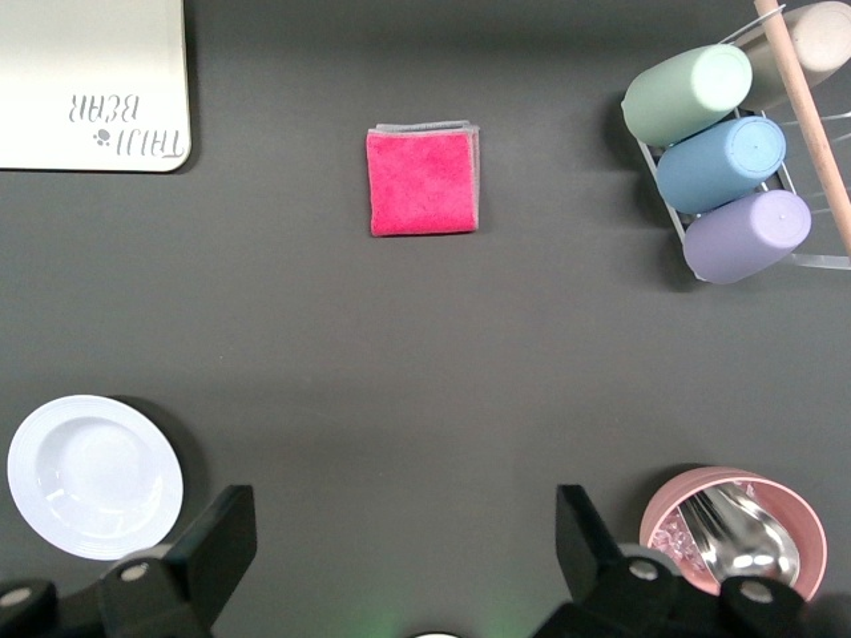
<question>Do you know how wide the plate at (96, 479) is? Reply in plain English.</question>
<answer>I'd put it at 22.3cm.</answer>
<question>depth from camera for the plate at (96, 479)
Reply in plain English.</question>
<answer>Around 65.9cm.</answer>
